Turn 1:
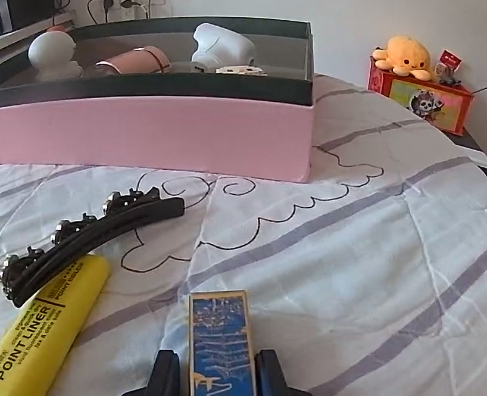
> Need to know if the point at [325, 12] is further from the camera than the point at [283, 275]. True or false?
True
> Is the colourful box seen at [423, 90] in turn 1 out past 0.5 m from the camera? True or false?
True
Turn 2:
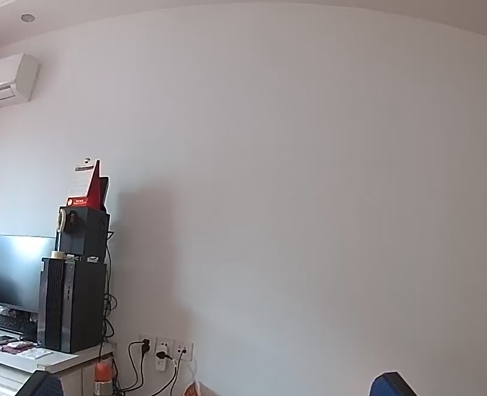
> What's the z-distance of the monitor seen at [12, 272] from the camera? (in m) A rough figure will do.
1.49
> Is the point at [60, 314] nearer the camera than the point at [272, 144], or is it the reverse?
point at [60, 314]
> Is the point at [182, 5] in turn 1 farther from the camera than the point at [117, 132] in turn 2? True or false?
False
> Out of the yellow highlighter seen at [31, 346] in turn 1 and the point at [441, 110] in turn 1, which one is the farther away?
point at [441, 110] in turn 1
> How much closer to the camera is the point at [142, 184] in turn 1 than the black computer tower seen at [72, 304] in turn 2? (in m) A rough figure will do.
1.03
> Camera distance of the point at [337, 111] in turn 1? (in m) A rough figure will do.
0.29
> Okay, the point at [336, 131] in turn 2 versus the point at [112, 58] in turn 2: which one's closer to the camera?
point at [336, 131] in turn 2
